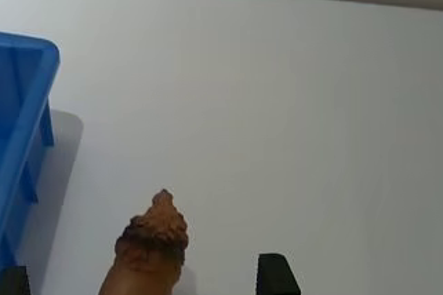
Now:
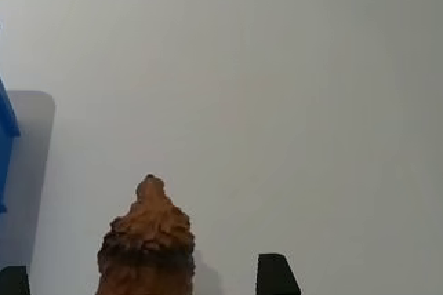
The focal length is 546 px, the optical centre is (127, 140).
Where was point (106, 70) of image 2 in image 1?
[127, 106]
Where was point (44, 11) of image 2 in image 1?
[82, 49]
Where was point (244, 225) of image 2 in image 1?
[219, 243]
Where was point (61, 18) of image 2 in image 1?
[95, 57]
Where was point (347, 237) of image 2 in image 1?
[294, 264]
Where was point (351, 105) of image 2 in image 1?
[313, 167]
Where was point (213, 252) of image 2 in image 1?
[193, 259]
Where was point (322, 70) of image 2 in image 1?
[295, 136]
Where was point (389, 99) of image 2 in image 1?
[342, 168]
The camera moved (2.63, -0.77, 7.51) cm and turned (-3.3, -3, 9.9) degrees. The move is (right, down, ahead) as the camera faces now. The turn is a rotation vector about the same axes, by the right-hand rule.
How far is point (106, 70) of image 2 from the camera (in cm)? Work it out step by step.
Same point in image 1: (127, 106)
Lens distortion: small
Corrected for the turn = (127, 106) rotated by (3.3, 3, -9.9) degrees = (147, 72)
Shift in x = 147 - 106 = 41 px
Pixels from centre = 147 - 127 = 20 px
Depth = (focal length · move right - pixels from centre · move ahead) / shift = (546 · 2.63 - 20 · 7.51) / 41 = (1435.98 - 150.2) / 41 = 1285.78 / 41 = 31.4 cm
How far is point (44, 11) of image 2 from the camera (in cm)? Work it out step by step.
Same point in image 1: (82, 49)
Lens distortion: small
Corrected for the turn = (82, 49) rotated by (3.3, 3, -9.9) degrees = (92, 24)
Shift in x = 92 - 44 = 48 px
Pixels from centre = 92 - 127 = -35 px
Depth = (focal length · move right - pixels from centre · move ahead) / shift = (546 · 2.63 - (-35) · 7.51) / 48 = (1435.98 - (-262.85)) / 48 = 1698.83 / 48 = 35.4 cm
